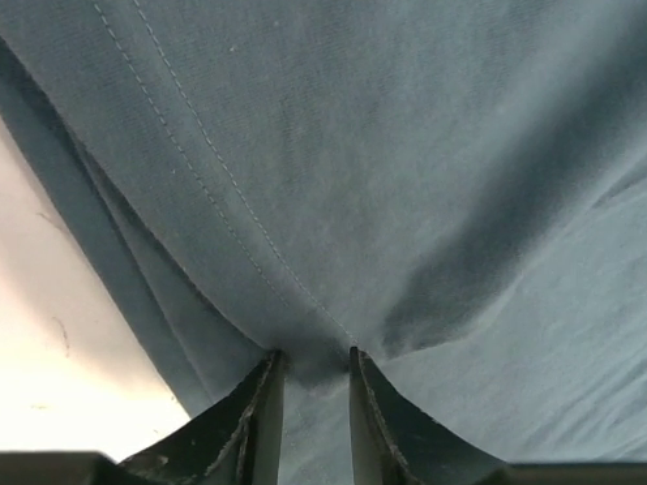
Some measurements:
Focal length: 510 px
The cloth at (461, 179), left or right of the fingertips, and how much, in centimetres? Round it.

Right 4 centimetres

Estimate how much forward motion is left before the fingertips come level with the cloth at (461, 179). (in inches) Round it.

1 inch

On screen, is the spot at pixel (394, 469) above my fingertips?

No

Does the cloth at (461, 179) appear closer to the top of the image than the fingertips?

Yes

